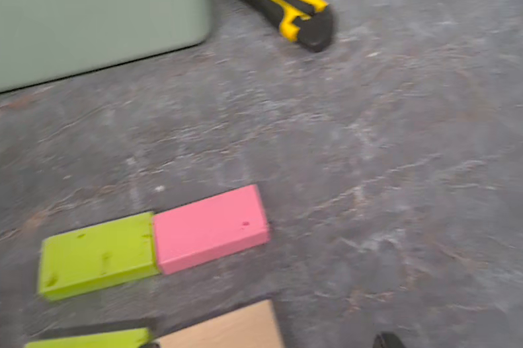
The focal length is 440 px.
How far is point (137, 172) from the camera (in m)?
0.285
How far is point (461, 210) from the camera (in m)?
0.250
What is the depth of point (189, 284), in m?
0.239
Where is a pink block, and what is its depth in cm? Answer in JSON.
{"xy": [212, 227], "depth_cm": 24.1}
